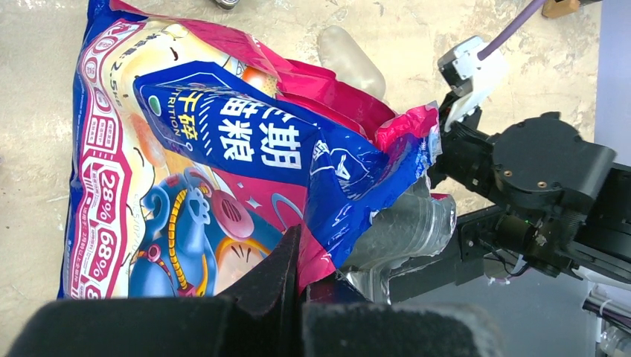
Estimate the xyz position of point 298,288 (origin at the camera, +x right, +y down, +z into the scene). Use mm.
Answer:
(-6, 29, 86)

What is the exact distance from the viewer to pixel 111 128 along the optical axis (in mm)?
233

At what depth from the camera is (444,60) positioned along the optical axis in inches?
11.04

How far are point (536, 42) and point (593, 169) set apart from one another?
1.507ft

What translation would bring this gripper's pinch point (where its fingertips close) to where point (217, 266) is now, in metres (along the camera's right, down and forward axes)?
(-0.053, 0.026, 0.039)

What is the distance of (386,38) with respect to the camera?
0.45 meters

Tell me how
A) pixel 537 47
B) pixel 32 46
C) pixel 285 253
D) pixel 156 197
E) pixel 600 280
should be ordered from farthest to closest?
pixel 537 47 > pixel 600 280 > pixel 32 46 > pixel 156 197 > pixel 285 253

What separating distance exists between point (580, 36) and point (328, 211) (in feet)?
2.40

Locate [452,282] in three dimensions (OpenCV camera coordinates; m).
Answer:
(0.232, 0.177, 0.559)

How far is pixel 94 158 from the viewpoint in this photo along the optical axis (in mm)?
243

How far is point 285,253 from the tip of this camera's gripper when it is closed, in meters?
0.04

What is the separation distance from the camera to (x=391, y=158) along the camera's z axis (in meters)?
0.13

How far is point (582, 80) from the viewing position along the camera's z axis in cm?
60.5

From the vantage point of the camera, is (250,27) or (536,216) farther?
(250,27)

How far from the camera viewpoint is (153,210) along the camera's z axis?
0.720 feet

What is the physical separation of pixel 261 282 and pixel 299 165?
2.58 inches

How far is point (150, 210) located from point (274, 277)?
168 millimetres

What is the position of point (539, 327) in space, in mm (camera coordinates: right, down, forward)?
(466, 312, 674)

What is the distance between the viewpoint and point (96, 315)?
3.4 cm

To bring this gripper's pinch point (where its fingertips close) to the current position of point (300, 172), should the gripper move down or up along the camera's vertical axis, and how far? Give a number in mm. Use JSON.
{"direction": "up", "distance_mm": 28}

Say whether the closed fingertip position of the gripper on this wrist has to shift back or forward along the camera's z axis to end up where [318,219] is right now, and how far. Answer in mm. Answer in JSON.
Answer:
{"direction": "back", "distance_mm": 43}

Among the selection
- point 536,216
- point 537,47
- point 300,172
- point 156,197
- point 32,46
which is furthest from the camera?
point 537,47

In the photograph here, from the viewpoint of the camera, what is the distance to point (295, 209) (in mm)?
149

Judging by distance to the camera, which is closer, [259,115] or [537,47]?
[259,115]

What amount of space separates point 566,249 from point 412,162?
209 millimetres

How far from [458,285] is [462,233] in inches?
4.01

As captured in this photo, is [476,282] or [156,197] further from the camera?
[476,282]
